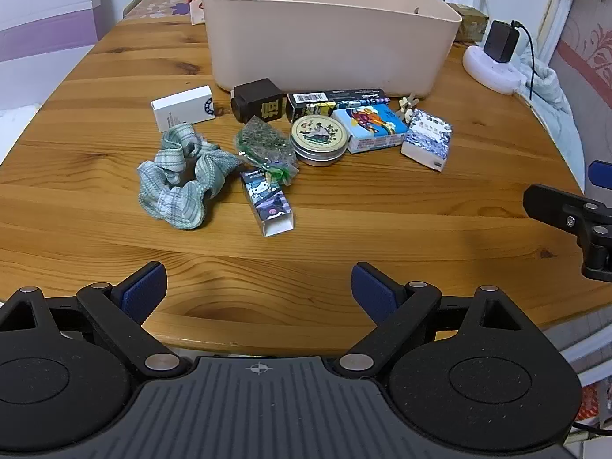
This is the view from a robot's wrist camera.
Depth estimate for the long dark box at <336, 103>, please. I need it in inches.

12.5 in

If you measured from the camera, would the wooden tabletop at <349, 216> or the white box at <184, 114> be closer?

the wooden tabletop

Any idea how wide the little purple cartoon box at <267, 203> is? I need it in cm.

2.6 cm

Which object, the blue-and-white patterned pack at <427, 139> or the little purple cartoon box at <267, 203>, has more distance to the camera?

the blue-and-white patterned pack

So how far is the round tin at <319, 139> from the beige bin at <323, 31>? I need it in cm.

10.6 cm

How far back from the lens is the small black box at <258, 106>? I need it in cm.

31.1 cm

